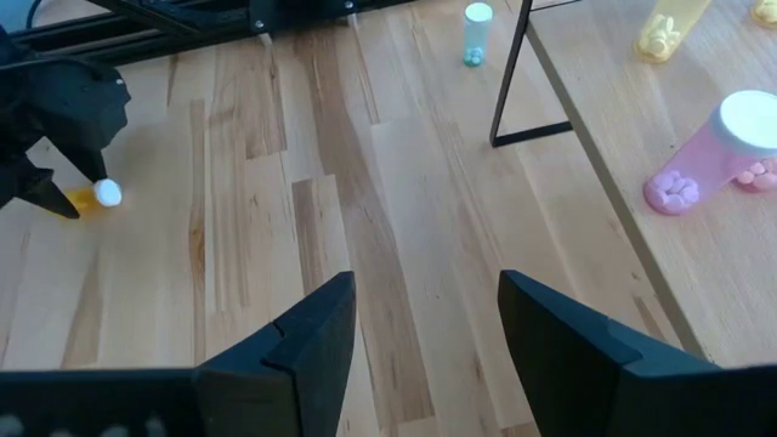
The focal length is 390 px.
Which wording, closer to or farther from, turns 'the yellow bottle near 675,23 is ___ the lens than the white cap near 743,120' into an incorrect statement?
closer to
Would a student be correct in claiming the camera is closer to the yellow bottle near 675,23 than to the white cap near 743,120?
no
